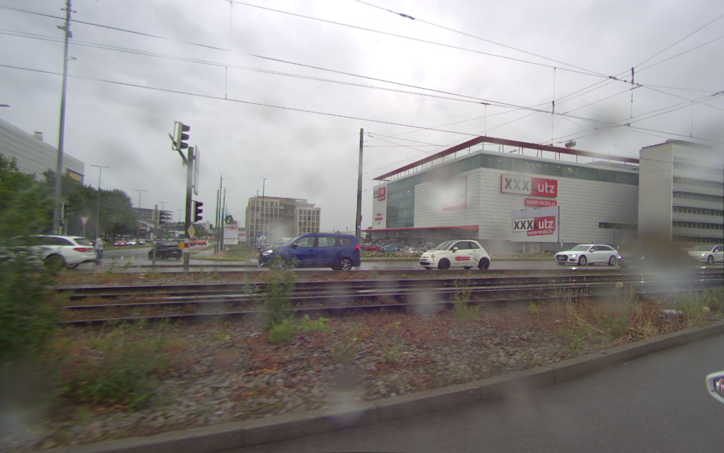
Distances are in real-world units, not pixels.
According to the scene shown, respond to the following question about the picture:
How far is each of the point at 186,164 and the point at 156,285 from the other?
10886mm

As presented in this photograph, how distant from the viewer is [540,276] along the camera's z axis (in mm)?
16015

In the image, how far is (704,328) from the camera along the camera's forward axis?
18.8 feet

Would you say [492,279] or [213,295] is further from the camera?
[492,279]

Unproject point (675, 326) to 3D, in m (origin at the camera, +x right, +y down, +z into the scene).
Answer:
(4.78, 1.44, 5.71)

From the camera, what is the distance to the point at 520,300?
968 cm

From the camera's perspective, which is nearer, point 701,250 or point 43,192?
point 701,250

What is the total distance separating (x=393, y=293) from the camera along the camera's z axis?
10.1 meters

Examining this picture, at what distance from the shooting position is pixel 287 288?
19.1 ft

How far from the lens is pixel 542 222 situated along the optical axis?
4641cm

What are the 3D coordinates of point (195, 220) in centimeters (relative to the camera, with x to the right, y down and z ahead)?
(-931, -45, 2048)

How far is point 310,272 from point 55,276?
11571 mm

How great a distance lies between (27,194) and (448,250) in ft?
249

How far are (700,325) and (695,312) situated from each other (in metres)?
0.20

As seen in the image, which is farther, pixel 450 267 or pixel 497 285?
pixel 450 267

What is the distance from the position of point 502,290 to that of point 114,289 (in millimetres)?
11138

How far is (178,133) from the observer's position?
627 inches

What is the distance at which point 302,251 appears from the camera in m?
15.6

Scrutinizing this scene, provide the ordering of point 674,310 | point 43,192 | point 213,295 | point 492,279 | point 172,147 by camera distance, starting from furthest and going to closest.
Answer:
point 43,192
point 172,147
point 492,279
point 213,295
point 674,310

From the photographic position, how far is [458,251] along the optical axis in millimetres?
18172

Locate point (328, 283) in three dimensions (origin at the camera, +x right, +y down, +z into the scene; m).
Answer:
(-1.22, 1.76, 12.55)

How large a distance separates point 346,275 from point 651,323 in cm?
1013

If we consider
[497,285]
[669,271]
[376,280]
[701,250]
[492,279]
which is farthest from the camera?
[701,250]
